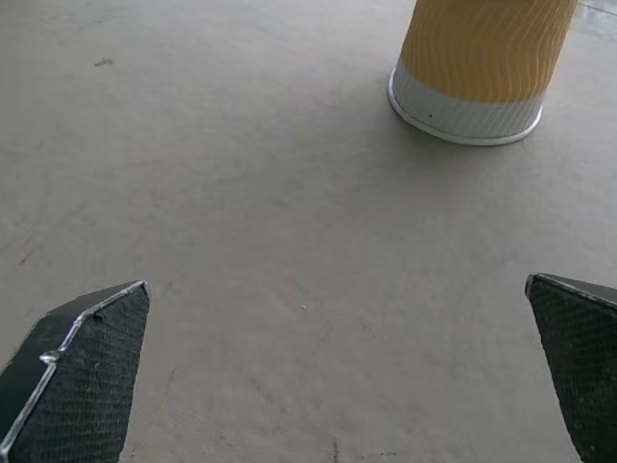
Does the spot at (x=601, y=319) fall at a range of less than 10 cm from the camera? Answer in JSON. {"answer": true}
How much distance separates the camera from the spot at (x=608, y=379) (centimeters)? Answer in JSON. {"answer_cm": 7.7}
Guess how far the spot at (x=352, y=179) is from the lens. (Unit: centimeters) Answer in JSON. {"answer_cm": 20.0}
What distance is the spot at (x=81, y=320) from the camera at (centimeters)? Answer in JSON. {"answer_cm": 7.2}
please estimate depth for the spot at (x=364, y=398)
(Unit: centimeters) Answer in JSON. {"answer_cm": 14.4}
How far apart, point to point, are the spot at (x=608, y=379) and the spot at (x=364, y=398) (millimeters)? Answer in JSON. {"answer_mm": 77}
